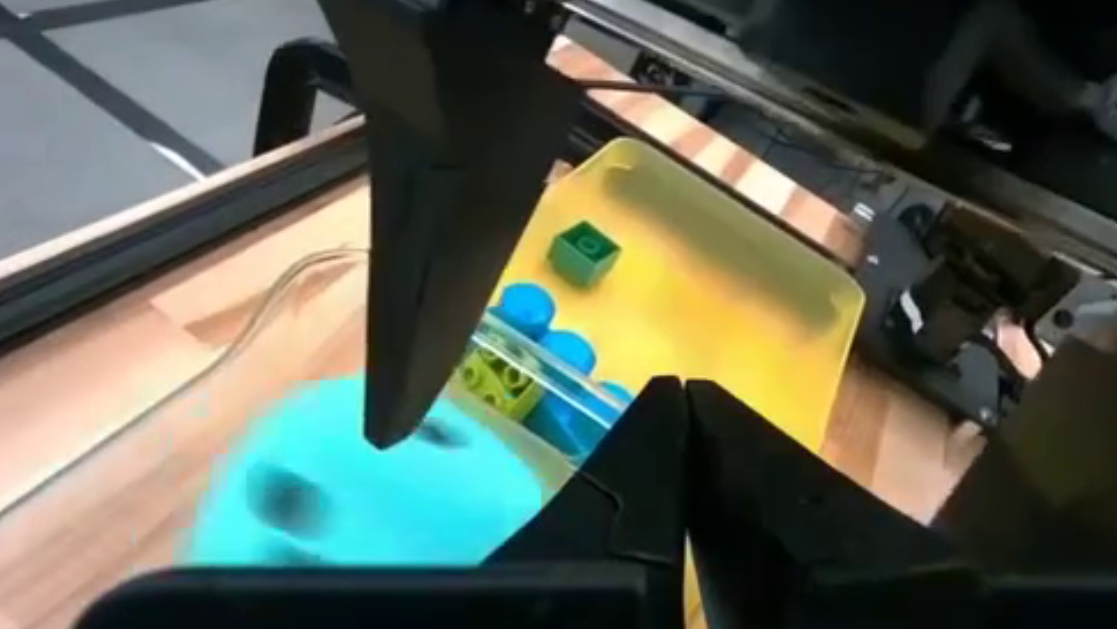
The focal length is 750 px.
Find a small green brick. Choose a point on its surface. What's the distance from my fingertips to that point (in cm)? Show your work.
Where the fingertips would meet: at (688, 416), depth ~ 11.0 cm
Small green brick: at (581, 254), depth ~ 45.4 cm
Ahead = object depth - fingertip depth = 45.4 - 11.0 = 34.4 cm
Right of the fingertips ~ -3.3 cm
Down from the fingertips ~ -3.8 cm
Distance = sqrt(ahead**2 + right**2 + down**2) = sqrt(34.4**2 + (-3.3)**2 + (-3.8)**2) = 34.8 cm
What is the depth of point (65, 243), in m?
0.336
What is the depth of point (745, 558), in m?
0.073
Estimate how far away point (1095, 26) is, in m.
0.073
